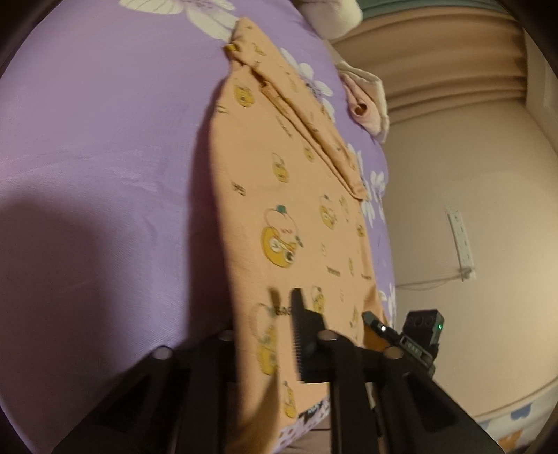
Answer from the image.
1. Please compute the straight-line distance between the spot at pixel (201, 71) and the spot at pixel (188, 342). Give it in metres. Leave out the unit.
0.17
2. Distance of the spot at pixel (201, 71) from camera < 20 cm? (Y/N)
Y.
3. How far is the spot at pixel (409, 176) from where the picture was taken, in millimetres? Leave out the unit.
1201
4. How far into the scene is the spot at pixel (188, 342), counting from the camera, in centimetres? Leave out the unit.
8
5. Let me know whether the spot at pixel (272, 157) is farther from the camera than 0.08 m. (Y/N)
Y.
